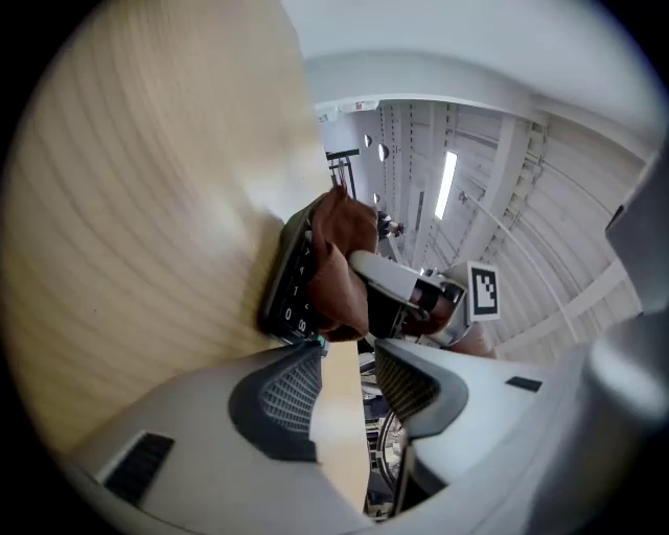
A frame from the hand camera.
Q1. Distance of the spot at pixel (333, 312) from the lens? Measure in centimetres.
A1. 10.7 cm

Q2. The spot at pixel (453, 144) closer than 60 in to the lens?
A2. no

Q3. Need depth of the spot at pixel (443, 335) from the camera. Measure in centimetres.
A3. 13.4 cm

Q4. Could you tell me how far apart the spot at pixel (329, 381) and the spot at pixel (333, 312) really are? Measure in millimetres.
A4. 165 mm

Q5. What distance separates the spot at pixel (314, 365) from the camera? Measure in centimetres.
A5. 9.7 cm

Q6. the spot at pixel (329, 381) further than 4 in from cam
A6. yes

